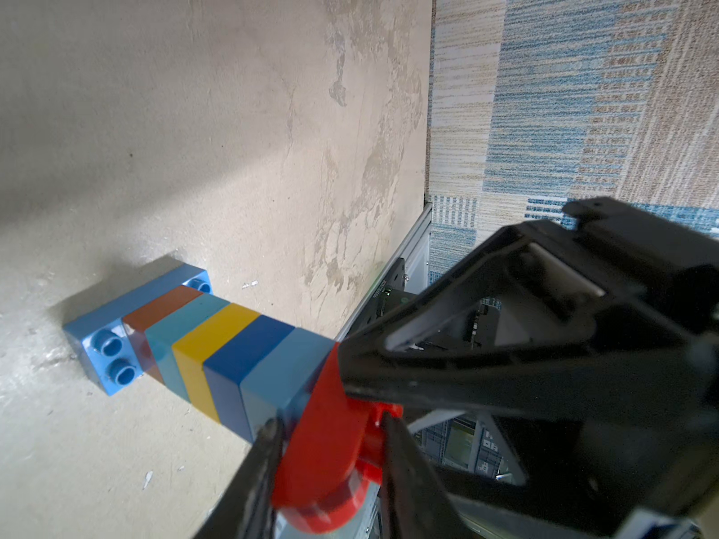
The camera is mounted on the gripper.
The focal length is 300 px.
Q: Robot, how far are your fingertips from the red lego brick @ <320, 467>?
A: about 1.5 cm
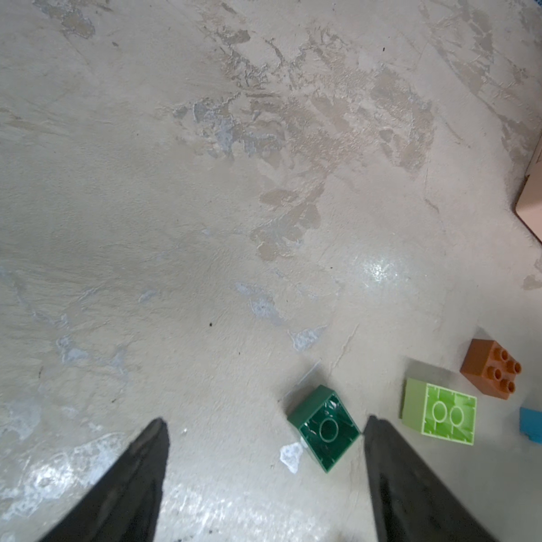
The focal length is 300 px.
Q: Robot, how far are your fingertips from the upturned dark green brick @ <324, 429>?
A: about 10.7 cm
